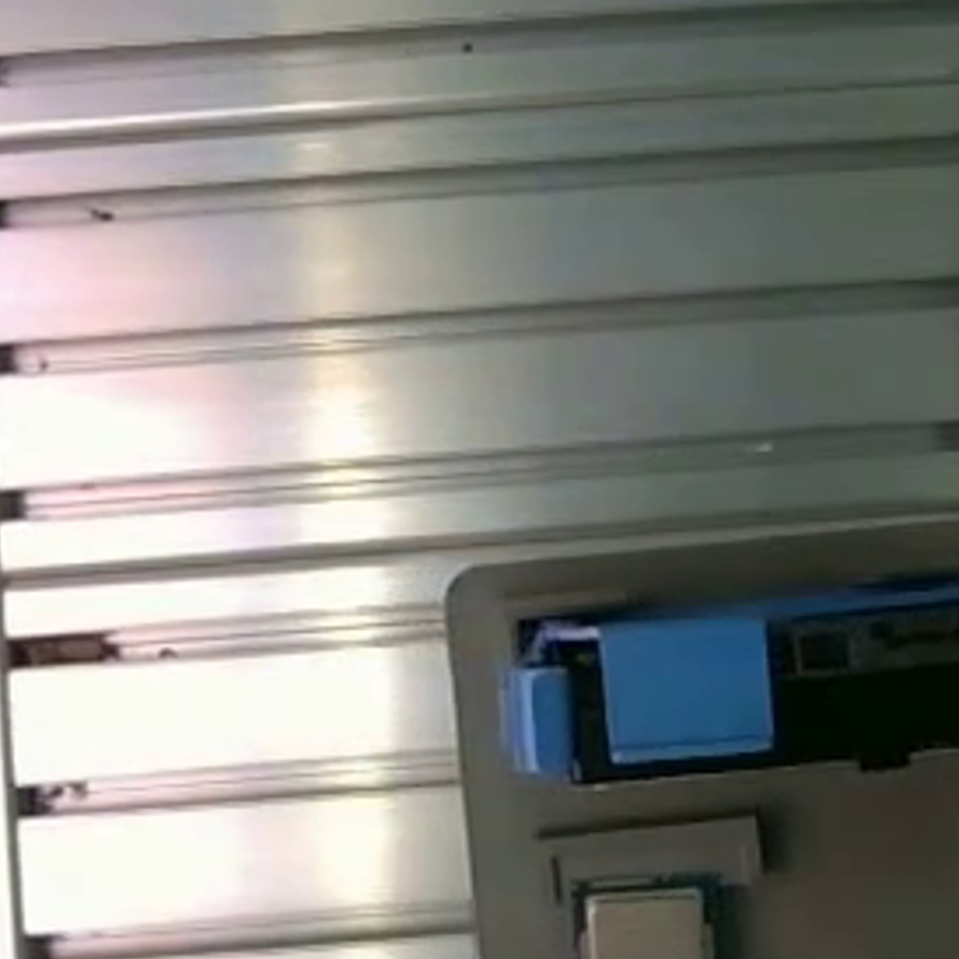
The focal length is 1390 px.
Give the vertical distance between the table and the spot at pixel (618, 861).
roughly 16 mm

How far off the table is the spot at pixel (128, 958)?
roughly 0 mm

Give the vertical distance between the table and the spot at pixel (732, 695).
roughly 160 mm

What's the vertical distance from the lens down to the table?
roughly 379 mm

